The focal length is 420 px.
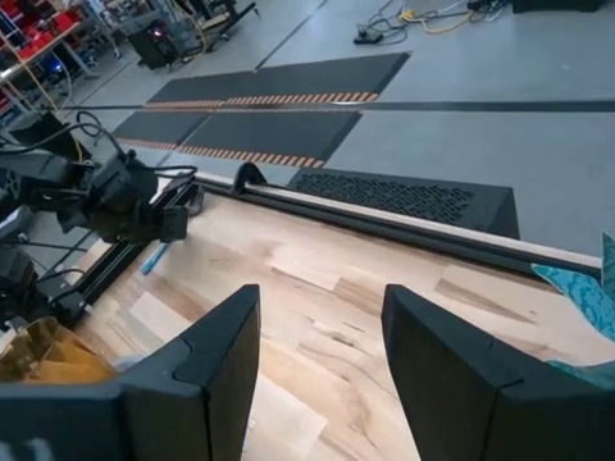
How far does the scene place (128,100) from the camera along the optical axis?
533.1 cm

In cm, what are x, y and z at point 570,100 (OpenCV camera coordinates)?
(118.8, -58.9, 194.4)

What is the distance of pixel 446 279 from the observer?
0.481 metres

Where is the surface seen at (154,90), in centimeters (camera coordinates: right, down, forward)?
(-195.3, -178.5, 517.8)

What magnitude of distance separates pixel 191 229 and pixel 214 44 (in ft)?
17.581

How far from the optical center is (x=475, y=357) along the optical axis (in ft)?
0.222

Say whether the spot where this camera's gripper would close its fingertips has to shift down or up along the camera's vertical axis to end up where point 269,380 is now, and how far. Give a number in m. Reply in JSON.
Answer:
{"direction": "down", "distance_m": 0.158}

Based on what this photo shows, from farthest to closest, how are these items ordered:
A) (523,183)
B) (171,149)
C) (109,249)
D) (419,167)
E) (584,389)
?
(171,149) → (419,167) → (523,183) → (109,249) → (584,389)

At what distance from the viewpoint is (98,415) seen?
34 mm

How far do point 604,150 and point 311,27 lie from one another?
327.8 cm

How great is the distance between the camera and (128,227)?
2.070 feet

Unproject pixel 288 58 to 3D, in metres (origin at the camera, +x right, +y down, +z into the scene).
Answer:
(-0.180, -1.616, 3.905)

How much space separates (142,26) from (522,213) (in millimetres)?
5384

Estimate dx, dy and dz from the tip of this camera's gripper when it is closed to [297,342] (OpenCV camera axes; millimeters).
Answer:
(-16, 117, 396)

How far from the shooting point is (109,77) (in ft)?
20.718

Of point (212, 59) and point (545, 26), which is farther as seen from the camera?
point (212, 59)

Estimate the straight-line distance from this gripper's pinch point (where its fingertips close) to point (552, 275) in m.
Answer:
0.139

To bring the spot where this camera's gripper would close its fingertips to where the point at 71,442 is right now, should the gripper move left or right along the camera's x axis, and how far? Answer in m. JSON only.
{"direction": "left", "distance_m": 0.025}

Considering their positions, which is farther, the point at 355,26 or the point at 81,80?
the point at 81,80

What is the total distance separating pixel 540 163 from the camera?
176.2 cm

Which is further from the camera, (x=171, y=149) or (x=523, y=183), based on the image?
(x=171, y=149)

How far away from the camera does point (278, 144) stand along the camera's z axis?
286.7 cm

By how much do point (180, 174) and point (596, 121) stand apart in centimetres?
176.4

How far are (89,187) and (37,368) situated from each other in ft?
0.842

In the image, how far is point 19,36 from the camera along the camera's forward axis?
16.688ft

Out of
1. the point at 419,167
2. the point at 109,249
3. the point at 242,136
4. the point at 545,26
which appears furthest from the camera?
the point at 242,136

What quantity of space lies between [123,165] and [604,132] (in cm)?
188.5
